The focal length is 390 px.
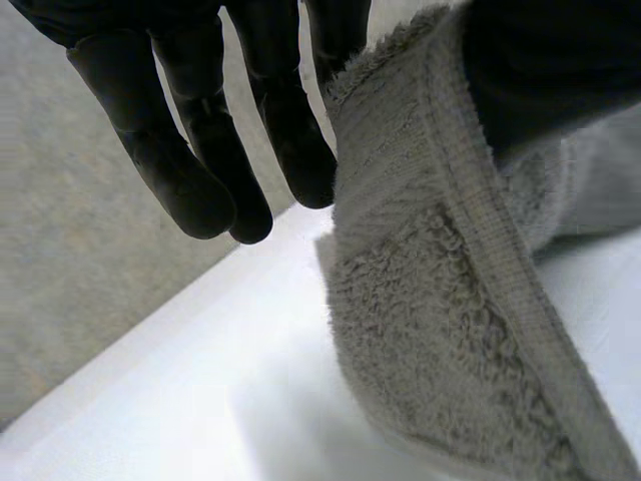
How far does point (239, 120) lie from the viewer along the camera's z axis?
646 millimetres

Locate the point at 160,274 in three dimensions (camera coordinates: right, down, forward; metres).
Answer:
(-0.253, 0.048, 0.617)

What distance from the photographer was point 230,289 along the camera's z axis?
498 millimetres

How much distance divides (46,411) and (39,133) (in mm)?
367

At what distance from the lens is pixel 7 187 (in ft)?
1.711

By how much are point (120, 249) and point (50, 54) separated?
0.278 metres

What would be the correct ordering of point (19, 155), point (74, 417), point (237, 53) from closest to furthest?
1. point (74, 417)
2. point (19, 155)
3. point (237, 53)

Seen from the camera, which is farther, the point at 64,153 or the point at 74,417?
the point at 64,153

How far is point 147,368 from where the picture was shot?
42.8 centimetres

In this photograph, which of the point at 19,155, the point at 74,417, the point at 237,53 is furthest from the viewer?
the point at 237,53

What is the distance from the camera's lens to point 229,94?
634 mm

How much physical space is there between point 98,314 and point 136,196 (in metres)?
0.185

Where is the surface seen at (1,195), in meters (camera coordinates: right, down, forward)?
(-0.427, -0.064, 0.519)

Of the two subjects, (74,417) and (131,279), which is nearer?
(74,417)

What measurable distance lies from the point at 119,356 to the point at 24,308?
6.21 inches

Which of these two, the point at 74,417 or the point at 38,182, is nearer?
the point at 74,417

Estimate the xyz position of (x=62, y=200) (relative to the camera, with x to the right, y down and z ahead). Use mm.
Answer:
(-365, -61, 550)

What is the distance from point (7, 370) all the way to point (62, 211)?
0.766ft

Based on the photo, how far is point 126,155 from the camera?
1.895ft

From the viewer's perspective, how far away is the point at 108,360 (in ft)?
1.758

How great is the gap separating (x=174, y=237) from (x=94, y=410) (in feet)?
0.925

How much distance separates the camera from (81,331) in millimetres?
578

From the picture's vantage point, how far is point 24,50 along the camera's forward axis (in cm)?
51.3
